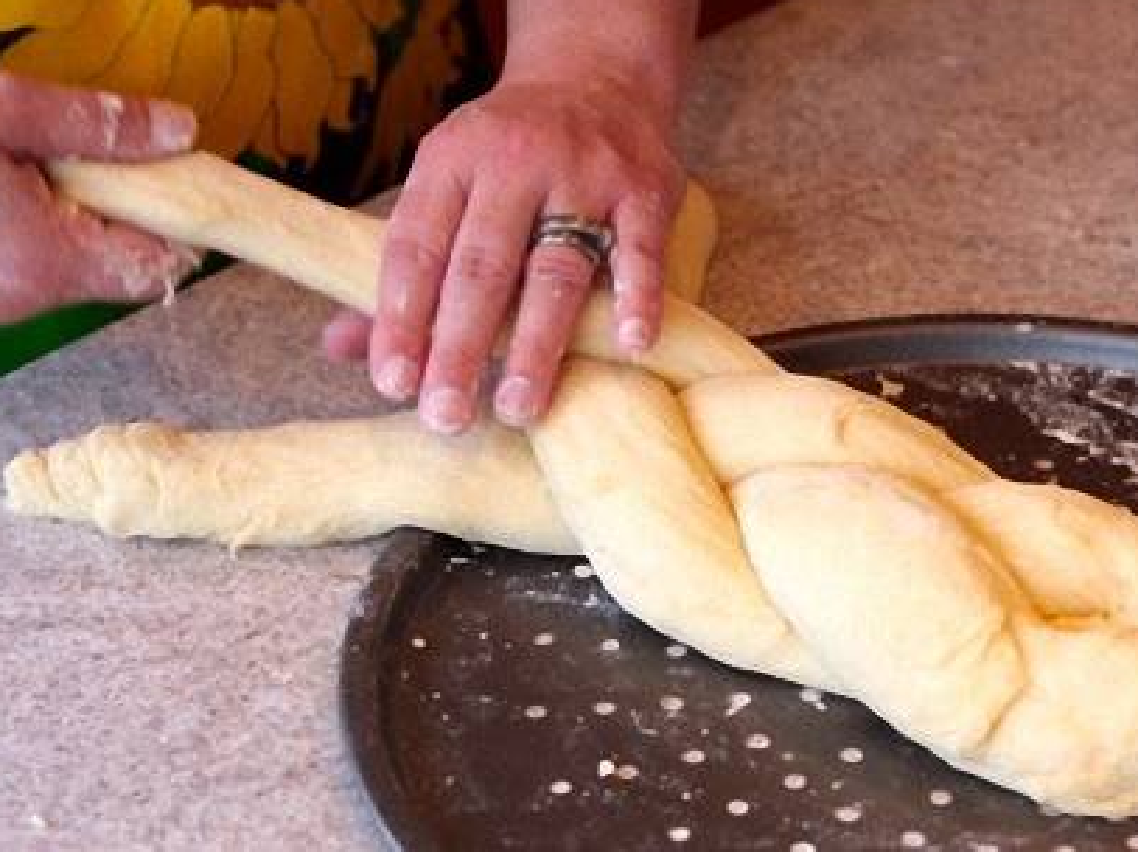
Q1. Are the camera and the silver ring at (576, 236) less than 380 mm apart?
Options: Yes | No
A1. No

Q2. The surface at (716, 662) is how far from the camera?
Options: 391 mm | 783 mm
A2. 783 mm

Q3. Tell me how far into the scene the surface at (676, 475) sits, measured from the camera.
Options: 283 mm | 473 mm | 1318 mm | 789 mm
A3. 789 mm

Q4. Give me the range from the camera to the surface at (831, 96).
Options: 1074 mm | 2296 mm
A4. 1074 mm

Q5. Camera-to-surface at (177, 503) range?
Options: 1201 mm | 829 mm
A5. 829 mm

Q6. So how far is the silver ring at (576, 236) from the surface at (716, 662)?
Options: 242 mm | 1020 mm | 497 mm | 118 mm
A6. 118 mm

